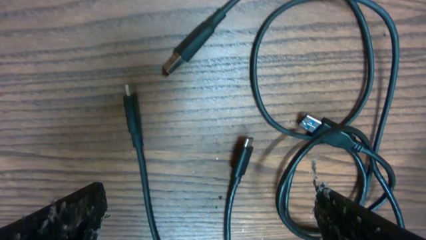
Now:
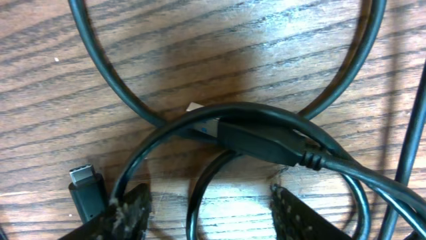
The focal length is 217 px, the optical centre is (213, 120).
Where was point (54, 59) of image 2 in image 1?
[222, 76]
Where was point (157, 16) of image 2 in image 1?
[278, 68]
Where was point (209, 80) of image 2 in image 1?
[293, 103]
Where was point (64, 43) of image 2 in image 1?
[230, 70]
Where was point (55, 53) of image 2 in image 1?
[223, 73]
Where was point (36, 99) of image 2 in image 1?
[203, 95]
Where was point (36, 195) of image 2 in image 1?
[176, 155]
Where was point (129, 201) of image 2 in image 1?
on the gripper
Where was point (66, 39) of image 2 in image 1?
[232, 68]
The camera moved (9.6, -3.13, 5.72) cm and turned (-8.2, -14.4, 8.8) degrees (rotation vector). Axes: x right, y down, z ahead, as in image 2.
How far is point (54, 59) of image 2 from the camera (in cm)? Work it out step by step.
Match in image 1: (222, 76)
Lens distortion: small
With the camera's turn undone = (222, 76) rotated by (8.2, 14.4, -8.8) degrees = (270, 35)
Parallax in x = 270 - 54 = 216 px
Pixels from centre = 270 - 213 = 57 px
Depth = (focal length × move right - pixels from centre × move ahead) / parallax = (217 × 9.6 - 57 × 5.72) / 216 = (2083.2 - 326.04) / 216 = 1757.16 / 216 = 8.1 cm
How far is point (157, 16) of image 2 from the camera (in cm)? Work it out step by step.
Match in image 1: (278, 68)
Lens distortion: small
With the camera's turn undone = (278, 68) rotated by (8.2, 14.4, -8.8) degrees = (336, 10)
Parallax in x = 336 - 157 = 179 px
Pixels from centre = 336 - 213 = 123 px
Depth = (focal length × move right - pixels from centre × move ahead) / parallax = (217 × 9.6 - 123 × 5.72) / 179 = (2083.2 - 703.56) / 179 = 1379.64 / 179 = 7.7 cm
